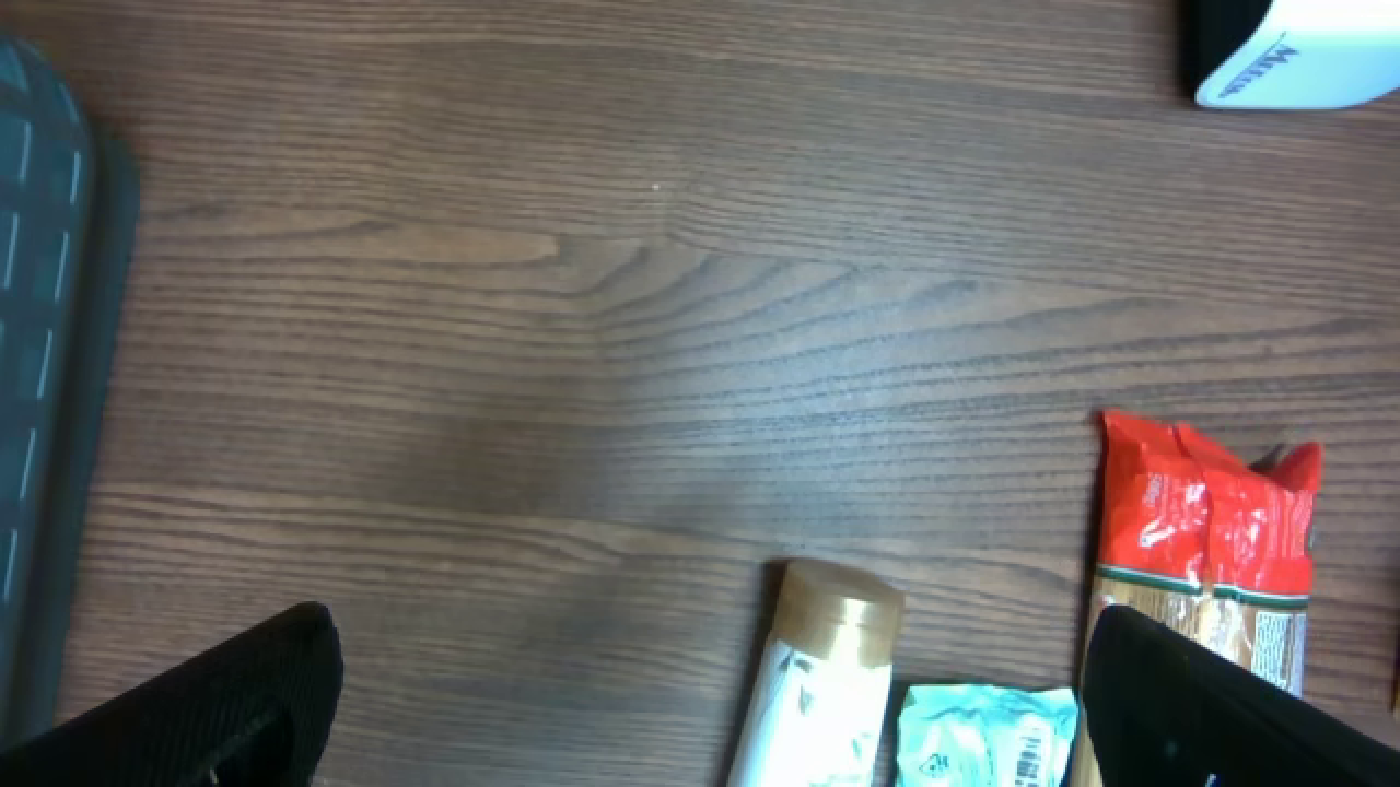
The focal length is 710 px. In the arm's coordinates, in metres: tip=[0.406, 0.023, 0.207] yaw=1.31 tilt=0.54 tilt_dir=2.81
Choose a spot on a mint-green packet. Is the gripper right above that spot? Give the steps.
Mint-green packet: at (985, 733)
Going straight down, the gripper lands at: (677, 514)
Error right in the image ≈ 0.124 m
Error up in the image ≈ -0.085 m
Image right, in the arm's axes = (cos(yaw), sin(yaw)) = (cos(1.31), sin(1.31)) = (0.258, 0.966)
Image up, in the arm's axes = (-sin(yaw), cos(yaw)) = (-0.966, 0.258)
Move = error right × image right + error up × image up = 0.124 × (0.258, 0.966) + (-0.085) × (-0.966, 0.258) = (0.114, 0.098) m
Target = tip + move = (0.406, 0.023) + (0.114, 0.098) = (0.520, 0.121) m
Length of the move = √(0.114² + 0.098²) = 0.150 m
Lined up (within 0.02 m)? 0.150 ≥ 0.02, so no
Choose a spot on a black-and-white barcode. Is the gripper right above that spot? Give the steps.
Black-and-white barcode: at (1029, 746)
Going straight down, the gripper lands at: (677, 514)
Error right in the image ≈ 0.142 m
Error up in the image ≈ -0.091 m
Image right, in the arm's axes = (cos(yaw), sin(yaw)) = (cos(1.31), sin(1.31)) = (0.258, 0.966)
Image up, in the arm's axes = (-sin(yaw), cos(yaw)) = (-0.966, 0.258)
Move = error right × image right + error up × image up = 0.142 × (0.258, 0.966) + (-0.091) × (-0.966, 0.258) = (0.125, 0.114) m
Target = tip + move = (0.406, 0.023) + (0.125, 0.114) = (0.531, 0.137) m
Length of the move = √(0.125² + 0.114²) = 0.169 m
Lined up (within 0.02 m)? 0.169 ≥ 0.02, so no
